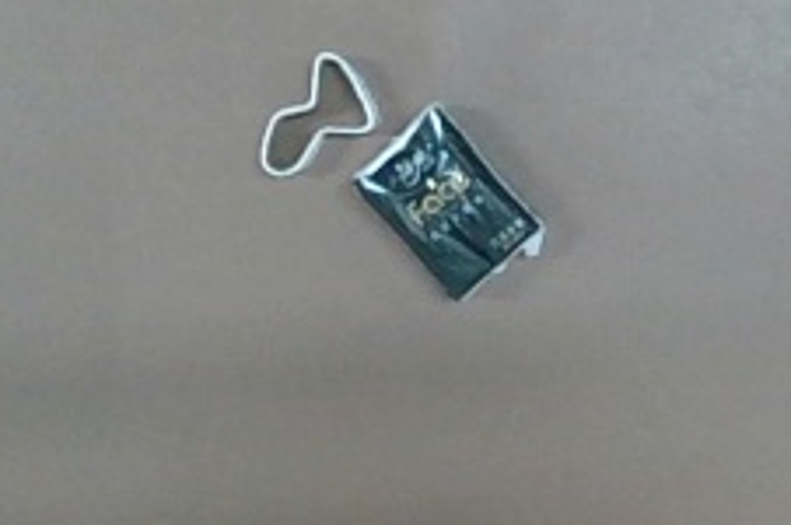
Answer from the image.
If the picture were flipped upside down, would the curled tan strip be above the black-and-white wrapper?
no
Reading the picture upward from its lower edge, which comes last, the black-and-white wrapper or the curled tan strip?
the curled tan strip
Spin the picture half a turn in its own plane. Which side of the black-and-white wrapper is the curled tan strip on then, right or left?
right
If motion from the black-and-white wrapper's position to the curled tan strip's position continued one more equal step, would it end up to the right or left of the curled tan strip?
left
